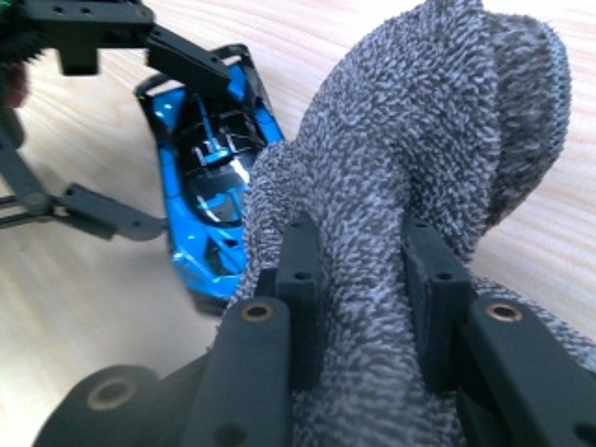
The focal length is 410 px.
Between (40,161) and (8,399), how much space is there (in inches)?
6.04

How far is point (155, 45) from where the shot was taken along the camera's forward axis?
194mm

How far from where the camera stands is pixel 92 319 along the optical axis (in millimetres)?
191

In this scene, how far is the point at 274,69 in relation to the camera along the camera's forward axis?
265 mm

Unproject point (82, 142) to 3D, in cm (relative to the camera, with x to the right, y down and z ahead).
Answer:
(-14.0, -5.3, 27.1)

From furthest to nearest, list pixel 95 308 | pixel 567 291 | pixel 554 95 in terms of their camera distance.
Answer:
1. pixel 95 308
2. pixel 567 291
3. pixel 554 95

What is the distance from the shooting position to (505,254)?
0.158 m

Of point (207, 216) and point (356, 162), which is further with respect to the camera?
point (207, 216)

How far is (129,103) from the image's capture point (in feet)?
0.924

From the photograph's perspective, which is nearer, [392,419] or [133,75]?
[392,419]

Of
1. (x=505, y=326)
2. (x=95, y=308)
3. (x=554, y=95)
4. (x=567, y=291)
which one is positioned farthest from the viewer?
(x=95, y=308)

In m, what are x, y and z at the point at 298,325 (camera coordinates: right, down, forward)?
(0.000, 0.017, 0.070)

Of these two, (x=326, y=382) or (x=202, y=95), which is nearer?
(x=326, y=382)

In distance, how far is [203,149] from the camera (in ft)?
0.601

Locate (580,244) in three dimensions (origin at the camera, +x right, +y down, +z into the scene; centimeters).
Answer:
(11.2, 0.8, 15.3)

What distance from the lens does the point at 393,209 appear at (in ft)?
0.282

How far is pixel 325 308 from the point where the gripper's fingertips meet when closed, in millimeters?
36

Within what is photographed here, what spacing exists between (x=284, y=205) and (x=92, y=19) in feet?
0.449

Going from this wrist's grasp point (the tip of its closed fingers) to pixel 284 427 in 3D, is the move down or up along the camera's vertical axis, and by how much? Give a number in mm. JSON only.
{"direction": "down", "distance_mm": 16}

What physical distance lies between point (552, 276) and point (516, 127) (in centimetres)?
9.1

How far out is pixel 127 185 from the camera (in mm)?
236

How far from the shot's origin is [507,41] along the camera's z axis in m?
0.084

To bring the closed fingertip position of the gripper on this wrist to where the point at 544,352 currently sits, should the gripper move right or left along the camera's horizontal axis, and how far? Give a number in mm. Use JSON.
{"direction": "right", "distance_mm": 19}

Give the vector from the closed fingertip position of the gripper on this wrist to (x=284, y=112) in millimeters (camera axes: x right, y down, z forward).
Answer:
(-23, -72, 127)

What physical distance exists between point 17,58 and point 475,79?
18.3 centimetres

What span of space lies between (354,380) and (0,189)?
0.919 ft
